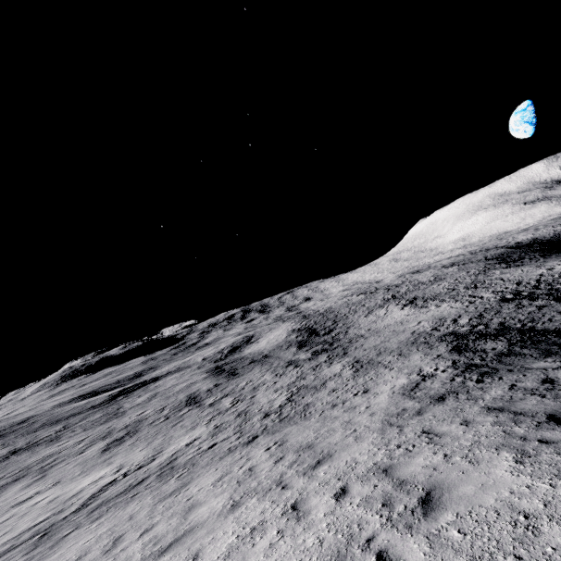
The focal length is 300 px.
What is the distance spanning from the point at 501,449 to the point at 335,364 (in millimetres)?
21755

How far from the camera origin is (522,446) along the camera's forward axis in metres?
5.70

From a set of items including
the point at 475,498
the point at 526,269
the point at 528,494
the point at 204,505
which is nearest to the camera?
the point at 528,494

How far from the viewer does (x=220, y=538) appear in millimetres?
6174

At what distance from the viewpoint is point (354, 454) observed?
8.20 m

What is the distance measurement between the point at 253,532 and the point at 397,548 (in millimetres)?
3175

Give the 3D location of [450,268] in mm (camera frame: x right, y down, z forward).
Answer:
(40186, -2360, 70134)

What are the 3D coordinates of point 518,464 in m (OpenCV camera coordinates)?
(4.16, 3.24, 5.09)

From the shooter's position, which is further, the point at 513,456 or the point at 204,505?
the point at 204,505

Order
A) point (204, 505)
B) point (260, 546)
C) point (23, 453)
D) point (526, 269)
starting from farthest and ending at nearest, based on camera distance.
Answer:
point (526, 269)
point (23, 453)
point (204, 505)
point (260, 546)

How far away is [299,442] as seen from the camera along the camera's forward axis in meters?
11.0

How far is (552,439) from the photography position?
5.68m

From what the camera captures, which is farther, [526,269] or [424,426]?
[526,269]

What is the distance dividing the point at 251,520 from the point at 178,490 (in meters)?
5.68

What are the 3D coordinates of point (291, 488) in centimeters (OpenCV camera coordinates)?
(27, 531, 739)

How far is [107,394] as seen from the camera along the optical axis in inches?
2201

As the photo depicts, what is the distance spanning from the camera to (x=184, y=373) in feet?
178

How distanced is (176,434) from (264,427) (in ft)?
30.0

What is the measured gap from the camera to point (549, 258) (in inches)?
1898

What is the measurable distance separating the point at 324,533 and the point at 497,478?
306cm

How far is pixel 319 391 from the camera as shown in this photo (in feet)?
65.1

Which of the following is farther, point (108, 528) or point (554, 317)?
point (554, 317)

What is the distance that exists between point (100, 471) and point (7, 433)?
43.5 meters
